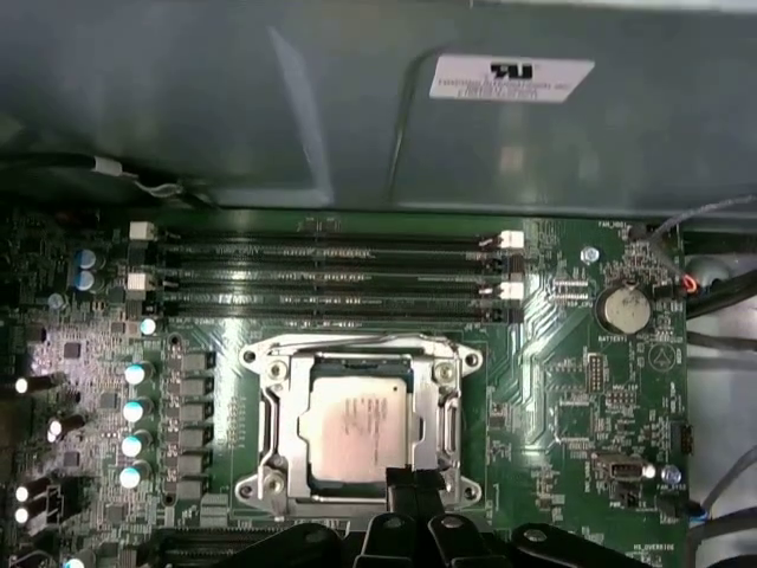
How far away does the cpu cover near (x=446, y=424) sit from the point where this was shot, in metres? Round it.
Roughly 0.19 metres.
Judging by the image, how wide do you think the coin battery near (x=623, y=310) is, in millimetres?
Looks like 23 millimetres.
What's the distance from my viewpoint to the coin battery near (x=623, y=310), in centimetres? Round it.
That's 20 centimetres.
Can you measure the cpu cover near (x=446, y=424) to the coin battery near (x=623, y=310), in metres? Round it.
Estimated: 0.09 metres.
